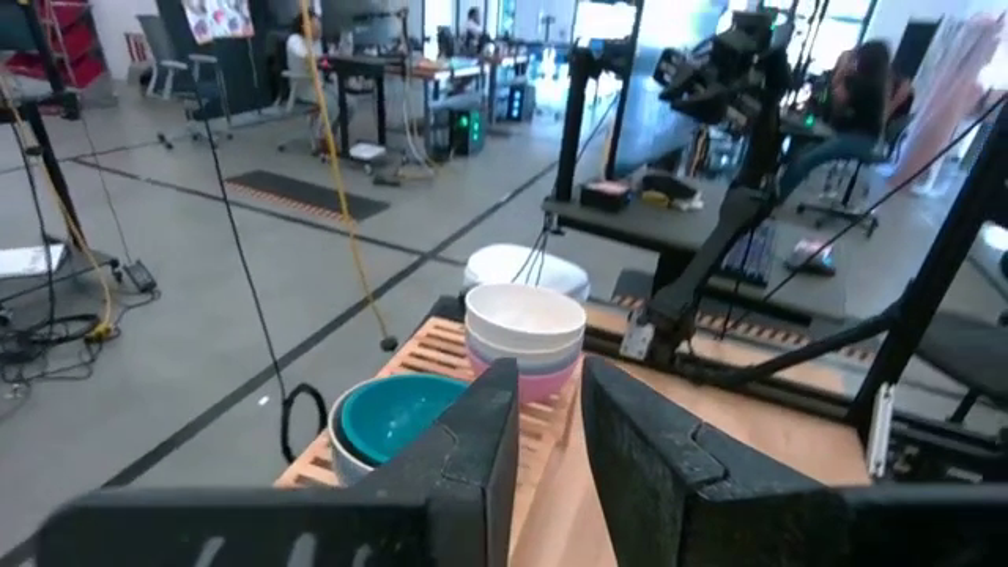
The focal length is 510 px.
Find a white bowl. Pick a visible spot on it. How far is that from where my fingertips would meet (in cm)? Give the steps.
Where the fingertips would meet: pixel (555, 377), depth ≈ 11.0 cm
White bowl: pixel (526, 317), depth ≈ 65.2 cm
Forward = object depth − fingertip depth = 65.2 − 11.0 = 54.2 cm
Right of the fingertips ≈ 1.4 cm
Down from the fingertips ≈ 1.8 cm
Total distance = √(forward² + right² + down²) = √(54.2² + 1.4² + 1.8²) = 54.2 cm
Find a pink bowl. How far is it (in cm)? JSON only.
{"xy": [537, 385], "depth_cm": 61.3}
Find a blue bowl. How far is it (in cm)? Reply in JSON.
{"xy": [397, 403], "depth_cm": 53.7}
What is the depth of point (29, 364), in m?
2.079
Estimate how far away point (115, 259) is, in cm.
266.2
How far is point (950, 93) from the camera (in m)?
4.646
